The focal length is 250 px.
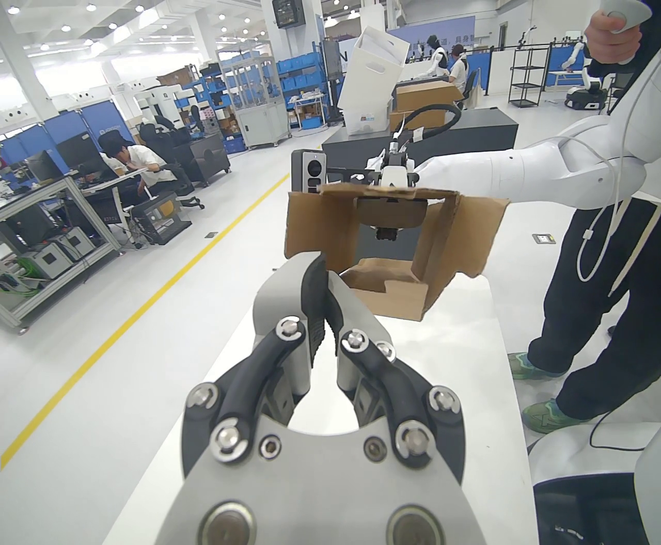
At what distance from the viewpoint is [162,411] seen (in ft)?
3.918

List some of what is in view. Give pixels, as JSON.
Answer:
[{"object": "carton", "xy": [387, 233]}]

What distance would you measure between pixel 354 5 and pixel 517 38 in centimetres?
364.8

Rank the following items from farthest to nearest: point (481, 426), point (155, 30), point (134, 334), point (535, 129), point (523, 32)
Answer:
point (155, 30)
point (523, 32)
point (535, 129)
point (134, 334)
point (481, 426)

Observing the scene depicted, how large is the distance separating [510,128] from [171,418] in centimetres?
187.9

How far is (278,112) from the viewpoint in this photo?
207.08 inches

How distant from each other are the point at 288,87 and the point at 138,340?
622.8 cm

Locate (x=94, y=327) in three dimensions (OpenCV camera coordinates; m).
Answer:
(-1.724, 0.395, 1.776)

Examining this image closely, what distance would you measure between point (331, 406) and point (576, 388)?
91.6 cm

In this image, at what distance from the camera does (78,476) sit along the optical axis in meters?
1.002

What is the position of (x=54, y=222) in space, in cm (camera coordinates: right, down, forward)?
(-313.7, -62.9, 266.6)

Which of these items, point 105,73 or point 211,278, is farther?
point 105,73

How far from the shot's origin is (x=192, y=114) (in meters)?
3.956

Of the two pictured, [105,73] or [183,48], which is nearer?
[105,73]

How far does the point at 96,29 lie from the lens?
448.4 cm

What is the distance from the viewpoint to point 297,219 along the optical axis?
15.4 centimetres

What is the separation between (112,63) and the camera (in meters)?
4.871

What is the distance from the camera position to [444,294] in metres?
0.580
